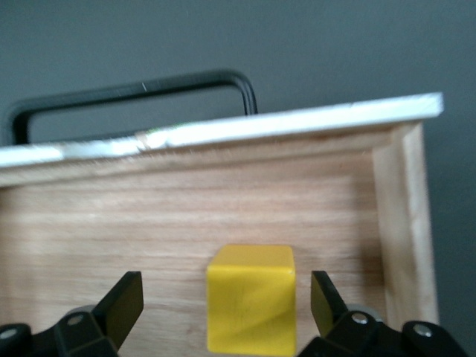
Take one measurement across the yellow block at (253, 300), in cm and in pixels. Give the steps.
Physical size ≈ 4.7 cm
Edge pixels: (207, 300), (295, 300)
Apparent size = 295 - 207 = 88 px
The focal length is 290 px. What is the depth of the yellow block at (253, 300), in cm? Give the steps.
Distance from the camera = focal length × physical size / apparent size = 290 × 4.7 / 88 = 15.5 cm
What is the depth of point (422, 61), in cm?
28.1
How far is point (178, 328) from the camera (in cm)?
21.3
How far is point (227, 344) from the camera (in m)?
0.153
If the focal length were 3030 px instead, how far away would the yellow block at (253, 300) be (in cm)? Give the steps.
Distance from the camera = focal length × physical size / apparent size = 3030 × 4.7 / 88 = 161.8 cm
